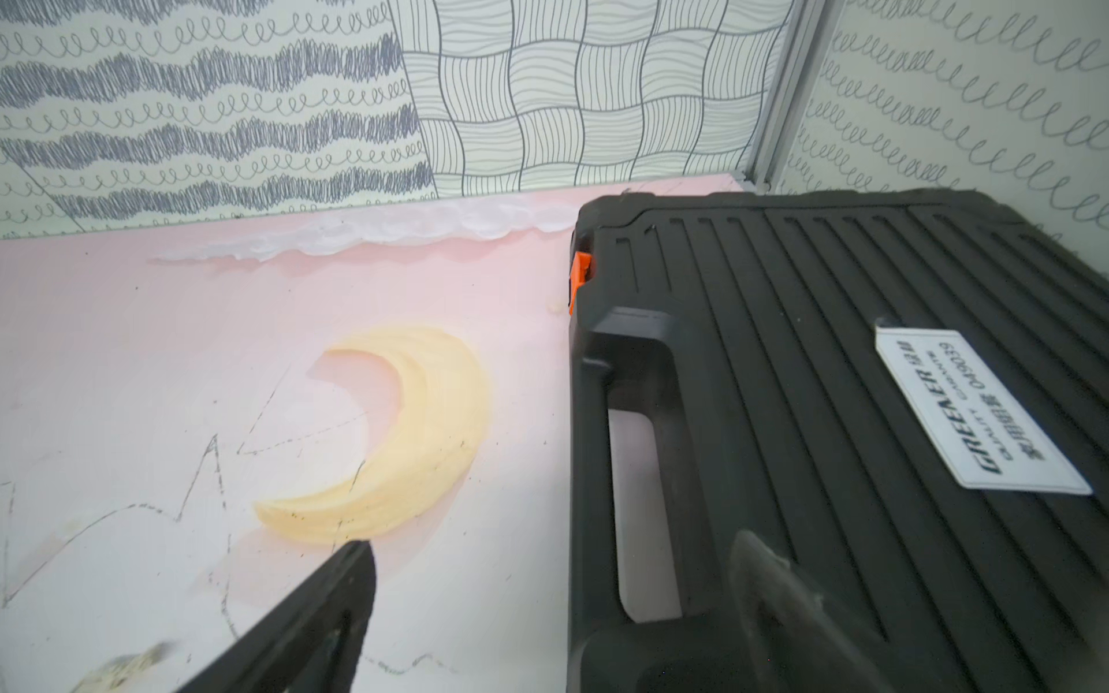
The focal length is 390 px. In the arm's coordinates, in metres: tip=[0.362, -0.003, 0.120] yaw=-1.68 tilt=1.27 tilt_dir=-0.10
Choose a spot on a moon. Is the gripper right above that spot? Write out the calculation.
Moon: at (425, 453)
Spot straight below the gripper: (560, 652)
Error right in the picture ≈ -0.080 m
Error up in the picture ≈ 0.089 m
Picture right, in the arm's axes = (cos(yaw), sin(yaw)) = (cos(-1.68), sin(-1.68)) = (-0.109, -0.994)
Picture up, in the arm's axes = (-sin(yaw), cos(yaw)) = (0.994, -0.109)
Move = error right * picture right + error up * picture up = -0.080 * (-0.109, -0.994) + 0.089 * (0.994, -0.109) = (0.097, 0.070) m
Goal = tip + move = (0.362, -0.003) + (0.097, 0.070) = (0.459, 0.067) m
Distance to move = sqrt(0.097^2 + 0.070^2) = 0.120 m
Lined up (within 0.02 m)? 0.120 >= 0.02, so no
